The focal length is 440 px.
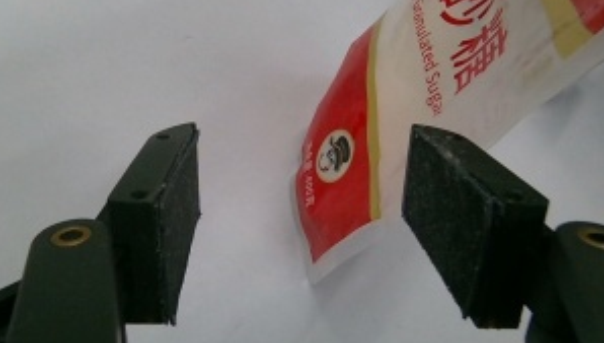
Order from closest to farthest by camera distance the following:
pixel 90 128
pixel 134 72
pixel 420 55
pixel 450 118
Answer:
pixel 450 118
pixel 420 55
pixel 90 128
pixel 134 72

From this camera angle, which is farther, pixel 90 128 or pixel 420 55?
pixel 90 128

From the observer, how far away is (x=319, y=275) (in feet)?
0.589

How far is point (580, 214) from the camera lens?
0.286m

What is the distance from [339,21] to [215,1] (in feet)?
0.272

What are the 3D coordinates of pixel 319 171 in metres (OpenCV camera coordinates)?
(0.007, 0.000, 0.186)

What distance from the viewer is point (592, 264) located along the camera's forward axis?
0.228ft

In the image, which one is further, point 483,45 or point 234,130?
point 234,130

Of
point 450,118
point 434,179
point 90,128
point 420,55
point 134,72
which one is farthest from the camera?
point 134,72

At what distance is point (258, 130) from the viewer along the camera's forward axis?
0.219 m

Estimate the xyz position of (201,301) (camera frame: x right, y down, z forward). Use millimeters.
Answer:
(-39, 50, 169)

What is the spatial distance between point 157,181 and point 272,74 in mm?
171

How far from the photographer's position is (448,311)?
21.3 centimetres

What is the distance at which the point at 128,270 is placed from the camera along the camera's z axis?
7.6 centimetres

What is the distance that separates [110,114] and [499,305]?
170 mm

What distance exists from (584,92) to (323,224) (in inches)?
11.47

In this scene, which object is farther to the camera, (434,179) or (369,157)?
(369,157)

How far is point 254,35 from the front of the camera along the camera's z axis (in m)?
0.250

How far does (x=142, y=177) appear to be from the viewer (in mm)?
81

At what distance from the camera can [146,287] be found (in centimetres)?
7.7

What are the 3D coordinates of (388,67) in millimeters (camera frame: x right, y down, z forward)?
(32, -39, 168)

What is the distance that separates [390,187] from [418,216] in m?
0.047

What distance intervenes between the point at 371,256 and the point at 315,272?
0.038 m
